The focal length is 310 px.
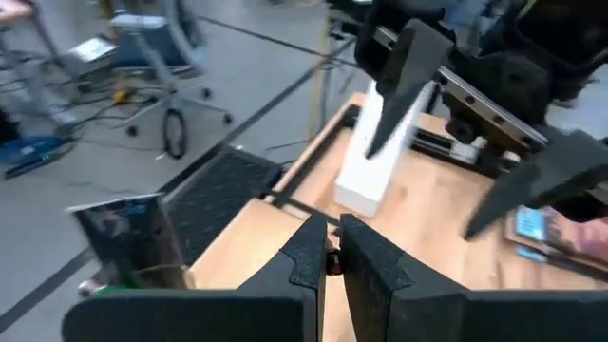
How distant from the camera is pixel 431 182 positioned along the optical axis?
72.5 cm

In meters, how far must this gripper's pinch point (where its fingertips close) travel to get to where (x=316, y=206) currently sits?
0.538

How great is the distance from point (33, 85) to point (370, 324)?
272.8cm

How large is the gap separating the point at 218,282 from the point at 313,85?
2345 mm

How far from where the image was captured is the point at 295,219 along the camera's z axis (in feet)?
1.446

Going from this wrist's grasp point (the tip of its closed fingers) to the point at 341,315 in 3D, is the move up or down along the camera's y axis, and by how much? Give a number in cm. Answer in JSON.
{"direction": "down", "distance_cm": 14.4}

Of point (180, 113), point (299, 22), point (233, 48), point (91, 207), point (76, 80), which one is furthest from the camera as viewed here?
point (299, 22)

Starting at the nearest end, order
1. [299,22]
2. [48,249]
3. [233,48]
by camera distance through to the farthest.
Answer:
[48,249] → [233,48] → [299,22]

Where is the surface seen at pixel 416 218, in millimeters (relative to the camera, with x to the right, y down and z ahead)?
(232, 93, 648)

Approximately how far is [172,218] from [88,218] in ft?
2.422

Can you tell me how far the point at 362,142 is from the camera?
1.924 ft

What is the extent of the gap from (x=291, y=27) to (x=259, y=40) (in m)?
0.482

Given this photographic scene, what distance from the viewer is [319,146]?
0.754 m

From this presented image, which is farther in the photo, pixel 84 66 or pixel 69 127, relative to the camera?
pixel 84 66

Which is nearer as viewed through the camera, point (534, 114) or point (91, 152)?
point (534, 114)

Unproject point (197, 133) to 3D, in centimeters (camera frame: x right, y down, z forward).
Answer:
(-72.6, -27.0, 203.8)

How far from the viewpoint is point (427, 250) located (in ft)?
1.942

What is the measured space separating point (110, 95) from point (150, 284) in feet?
8.273

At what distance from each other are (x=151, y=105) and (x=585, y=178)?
244.0 cm

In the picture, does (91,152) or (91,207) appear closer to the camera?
(91,207)

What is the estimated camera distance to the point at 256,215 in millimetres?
442

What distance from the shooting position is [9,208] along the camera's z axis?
157.0cm

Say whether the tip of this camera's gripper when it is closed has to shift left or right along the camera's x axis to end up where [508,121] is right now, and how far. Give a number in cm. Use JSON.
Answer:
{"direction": "right", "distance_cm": 10.9}

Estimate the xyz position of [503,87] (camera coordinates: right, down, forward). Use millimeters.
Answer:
(116, -51, 180)

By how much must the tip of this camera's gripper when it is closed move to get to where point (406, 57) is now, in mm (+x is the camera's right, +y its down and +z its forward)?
(49, -89, 74)

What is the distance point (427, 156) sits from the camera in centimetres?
79.4

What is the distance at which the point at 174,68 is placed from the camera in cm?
166.7
